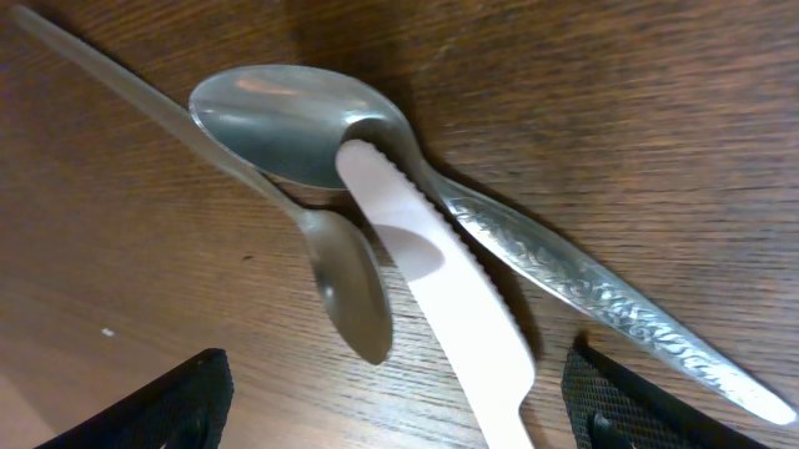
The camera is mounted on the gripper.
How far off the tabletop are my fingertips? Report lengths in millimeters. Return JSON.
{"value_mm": 18}
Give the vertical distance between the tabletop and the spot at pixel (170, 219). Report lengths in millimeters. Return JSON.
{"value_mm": 0}
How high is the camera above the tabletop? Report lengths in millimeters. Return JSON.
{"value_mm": 77}
